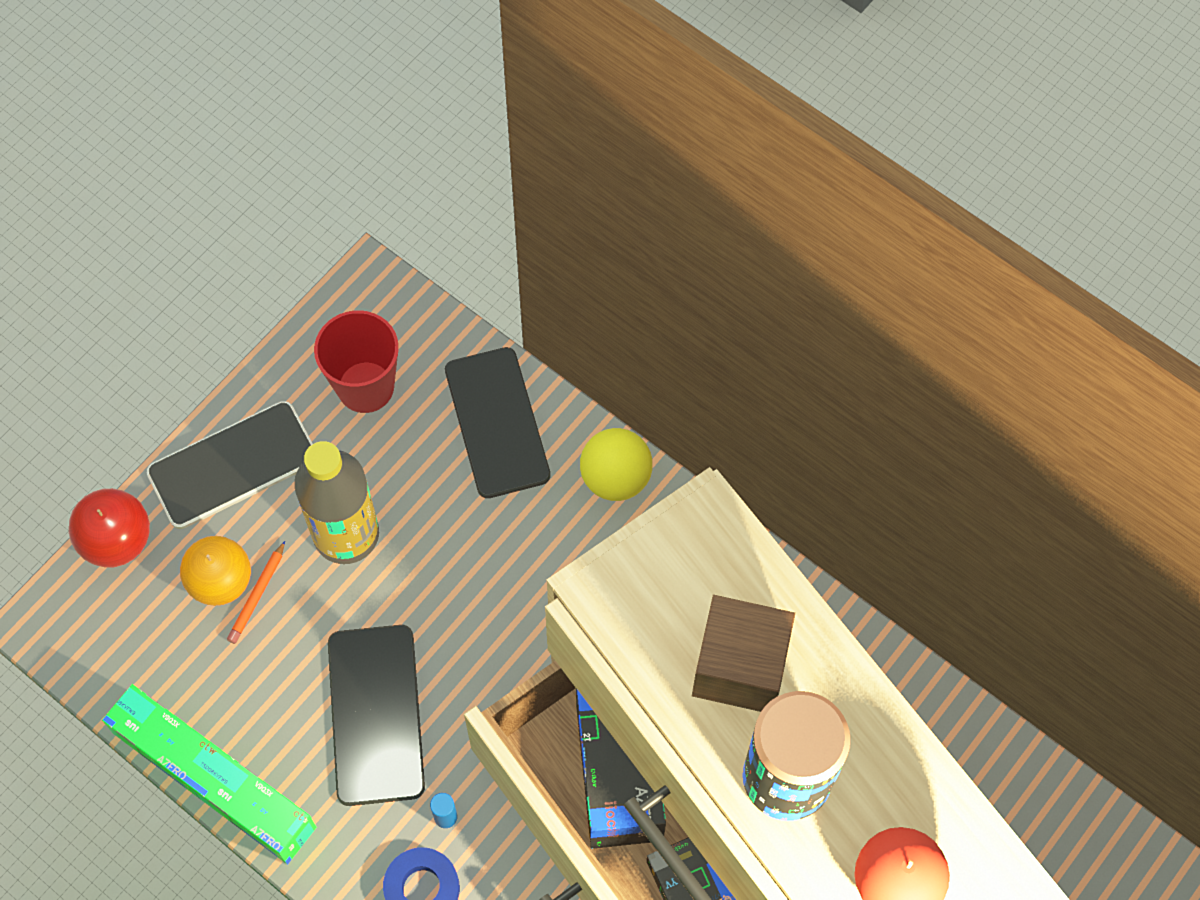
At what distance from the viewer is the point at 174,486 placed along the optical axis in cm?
186.5

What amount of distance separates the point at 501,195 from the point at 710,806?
143.3cm

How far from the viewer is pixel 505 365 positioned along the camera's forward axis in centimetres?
191.4

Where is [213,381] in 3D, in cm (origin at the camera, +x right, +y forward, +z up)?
(-50.9, 267.0, 9.0)

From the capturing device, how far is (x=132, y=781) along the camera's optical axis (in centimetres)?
246.2

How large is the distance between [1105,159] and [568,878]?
152.6cm

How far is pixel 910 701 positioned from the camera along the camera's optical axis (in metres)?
1.798

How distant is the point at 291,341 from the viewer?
193.2 centimetres

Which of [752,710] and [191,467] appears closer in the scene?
[752,710]

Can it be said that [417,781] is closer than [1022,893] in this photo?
No

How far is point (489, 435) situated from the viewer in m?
1.886

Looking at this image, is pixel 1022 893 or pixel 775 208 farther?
pixel 775 208

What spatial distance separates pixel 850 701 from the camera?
152.5 centimetres

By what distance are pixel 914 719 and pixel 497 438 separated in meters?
0.537

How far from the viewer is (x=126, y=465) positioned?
262.3 cm

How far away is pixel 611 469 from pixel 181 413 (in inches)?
39.65

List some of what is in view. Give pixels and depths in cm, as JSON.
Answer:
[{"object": "cylinder", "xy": [443, 810], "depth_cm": 170.9}, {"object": "pen", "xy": [256, 595], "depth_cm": 182.4}]

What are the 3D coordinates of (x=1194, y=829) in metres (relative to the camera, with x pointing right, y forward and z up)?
(0.690, 2.353, -0.441)
